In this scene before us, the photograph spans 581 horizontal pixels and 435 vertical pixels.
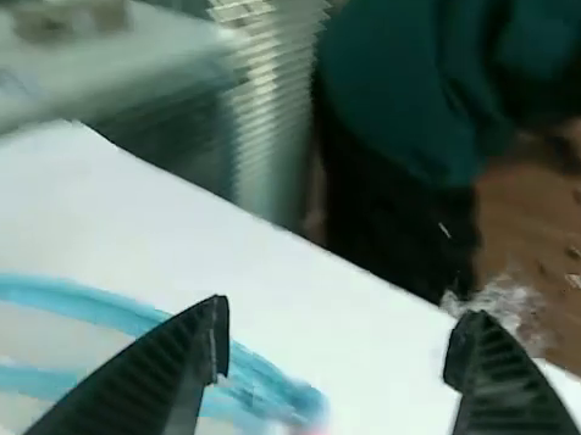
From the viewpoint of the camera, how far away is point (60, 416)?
0.286 feet

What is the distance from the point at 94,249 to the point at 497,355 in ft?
1.463

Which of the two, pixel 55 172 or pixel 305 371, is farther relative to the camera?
pixel 55 172

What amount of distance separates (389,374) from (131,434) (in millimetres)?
354

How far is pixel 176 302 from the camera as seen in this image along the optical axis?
1.475ft

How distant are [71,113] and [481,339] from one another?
761 mm

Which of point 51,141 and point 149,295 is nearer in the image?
point 149,295

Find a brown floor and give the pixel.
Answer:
[570, 243]

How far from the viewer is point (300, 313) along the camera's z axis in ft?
1.505

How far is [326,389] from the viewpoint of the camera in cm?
39.5

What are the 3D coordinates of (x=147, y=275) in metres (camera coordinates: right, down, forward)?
(-0.125, 0.051, 0.473)

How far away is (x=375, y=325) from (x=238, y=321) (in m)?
0.113

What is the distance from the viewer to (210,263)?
1.630ft

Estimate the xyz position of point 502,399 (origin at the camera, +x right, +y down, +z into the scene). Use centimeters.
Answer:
(3.6, 3.1, 9.5)

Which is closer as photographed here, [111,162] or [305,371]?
[305,371]

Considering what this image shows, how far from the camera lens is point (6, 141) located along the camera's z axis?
2.130 feet

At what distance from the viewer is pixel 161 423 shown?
89 millimetres

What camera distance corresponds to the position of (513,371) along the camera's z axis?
0.339 feet
